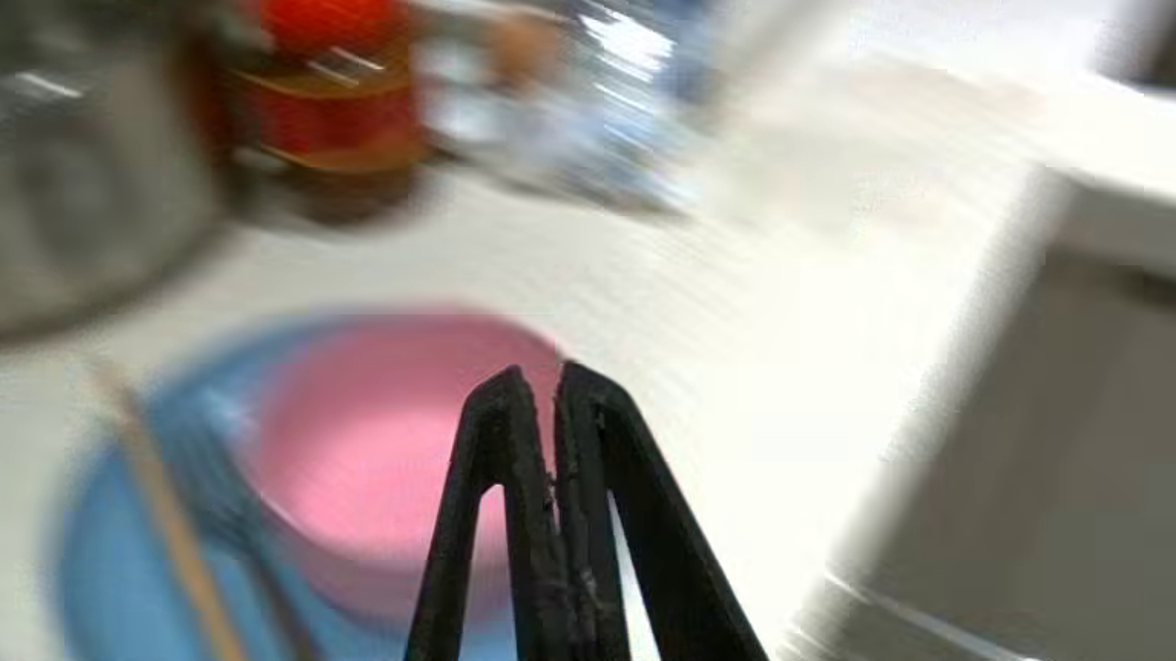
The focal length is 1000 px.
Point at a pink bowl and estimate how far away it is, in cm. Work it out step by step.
Location: (365, 404)
Edges: (293, 560), (499, 319)
Span in the image = √((499 − 293)² + (560 − 319)²) = 317 px
True span ≈ 10.5 cm
Depth = focal length × true span ÷ span in the image = 1000 × 10.5 ÷ 317 = 33.1 cm
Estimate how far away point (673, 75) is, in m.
0.48
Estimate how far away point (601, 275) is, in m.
0.45
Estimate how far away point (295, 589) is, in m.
0.33
